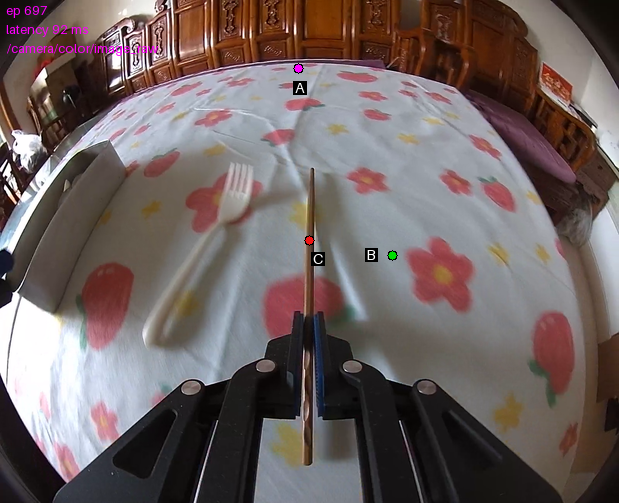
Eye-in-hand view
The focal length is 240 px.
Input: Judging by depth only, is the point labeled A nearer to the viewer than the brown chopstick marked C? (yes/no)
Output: no
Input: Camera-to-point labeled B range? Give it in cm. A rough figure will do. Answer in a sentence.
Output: In camera coordinates, the point labeled B has a depth of 15 centimeters.
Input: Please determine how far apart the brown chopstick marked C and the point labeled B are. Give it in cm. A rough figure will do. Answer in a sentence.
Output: From the brown chopstick marked C to the point labeled B it is 6 centimeters.
